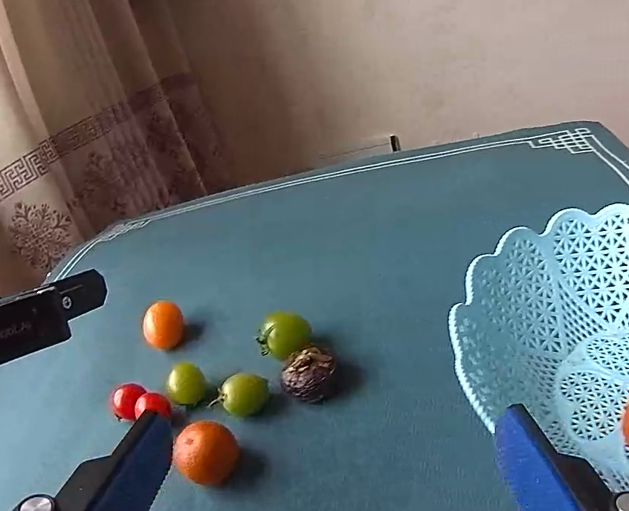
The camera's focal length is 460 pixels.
From where this photo was taken, how far away is the spot at (517, 418)? Roughly is fine.

0.1 m.

distance from camera to the spot at (56, 414)? Roughly is fine.

0.3 m.

Of the spot at (486, 12) and the spot at (242, 180), which has the smaller depth?

The spot at (486, 12).

Need depth of the spot at (10, 501) from the camera. Roughly is fine.

0.3 m.

How far back from the lens is the spot at (188, 116)? Roughly is fine.

1.4 m.

